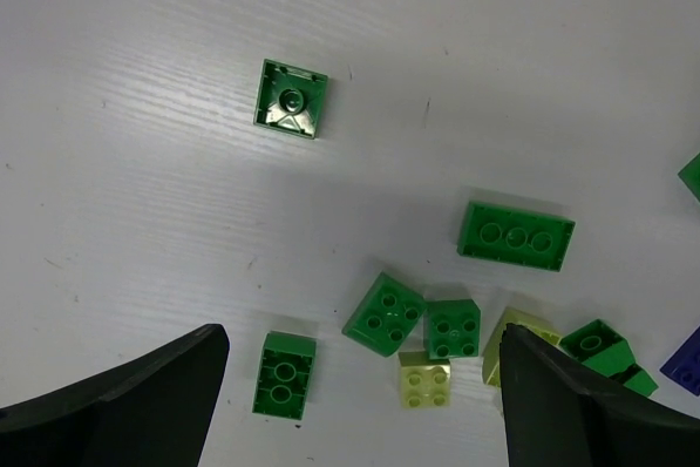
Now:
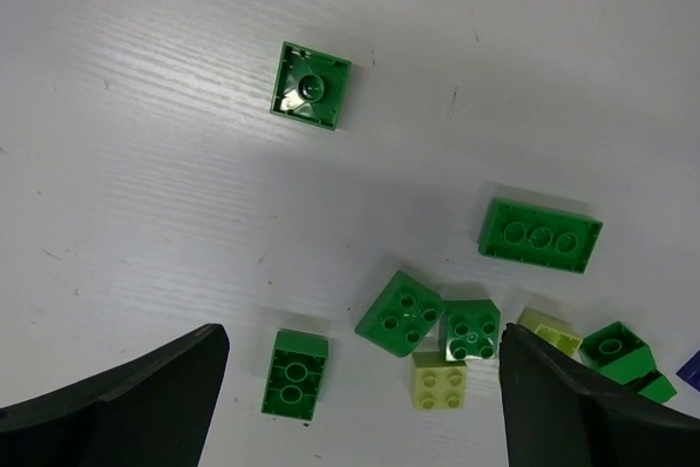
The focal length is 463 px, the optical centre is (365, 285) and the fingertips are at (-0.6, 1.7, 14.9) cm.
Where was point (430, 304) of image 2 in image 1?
[412, 303]
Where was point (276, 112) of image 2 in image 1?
[259, 124]
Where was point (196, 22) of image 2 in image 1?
[186, 45]
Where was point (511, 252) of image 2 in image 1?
[488, 252]
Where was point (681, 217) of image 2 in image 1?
[653, 216]
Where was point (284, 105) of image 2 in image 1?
[268, 118]
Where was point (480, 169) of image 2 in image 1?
[455, 173]
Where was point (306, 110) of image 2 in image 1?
[288, 122]
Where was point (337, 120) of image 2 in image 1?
[316, 130]
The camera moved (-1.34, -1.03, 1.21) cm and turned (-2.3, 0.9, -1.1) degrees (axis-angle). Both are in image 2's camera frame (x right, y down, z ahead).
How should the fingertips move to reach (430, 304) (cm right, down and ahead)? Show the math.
In image 1: (412, 303)
Lens distortion: small
Corrected for the turn = (412, 303) rotated by (2.3, -0.9, 1.1) degrees = (404, 285)
Parallax in x = 404 − 430 = -26 px
Pixels from centre = 404 − 365 = 39 px
Depth = (focal length × move right − pixels from centre × move ahead) ÷ parallax = (463 × (-1.34) − 39 × 1.21) ÷ (-26) = (-620.42 − 47.19) ÷ (-26) = -667.61 ÷ (-26) = 25.7 cm
Right of the camera = (x − centre x) × depth ÷ focal length = (430 − 365) × 25.7 ÷ 463 = 3.6 cm
Down from the camera = (y − centre y) × depth ÷ focal length = (304 − 285) × 25.7 ÷ 463 = 1.1 cm
Offset = (right, down, depth) − fingertips = (3.6, 1.1, 25.7) − (-0.6, 1.7, 14.9) = (4.2, -0.6, 10.8) cm
If I closed now, would that point be between the fingertips? no
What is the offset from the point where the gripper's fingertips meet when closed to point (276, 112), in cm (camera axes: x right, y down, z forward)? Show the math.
In image 1: (259, 124)
Lens distortion: small
Corrected for the turn = (259, 124) rotated by (2.3, -0.9, 1.1) degrees = (253, 100)
Parallax in x = 253 − 276 = -23 px
Pixels from centre = 253 − 365 = -112 px
Depth = (focal length × move right − pixels from centre × move ahead) ÷ parallax = (463 × (-1.34) − (-112) × 1.21) ÷ (-23) = (-620.42 − (-135.52)) ÷ (-23) = -484.9 ÷ (-23) = 21.1 cm
Right of the camera = (x − centre x) × depth ÷ focal length = (276 − 365) × 21.1 ÷ 463 = -4.1 cm
Down from the camera = (y − centre y) × depth ÷ focal length = (112 − 285) × 21.1 ÷ 463 = -7.9 cm
Offset = (right, down, depth) − fingertips = (-4.1, -7.9, 21.1) − (-0.6, 1.7, 14.9) = (-3.5, -9.6, 6.2) cm
If I closed now, would that point be between the fingertips? no
